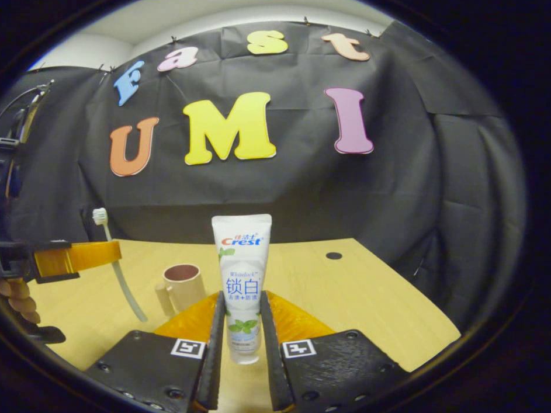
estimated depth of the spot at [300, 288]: 0.414 m.
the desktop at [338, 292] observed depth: 0.381 m.
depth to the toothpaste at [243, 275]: 0.116 m.
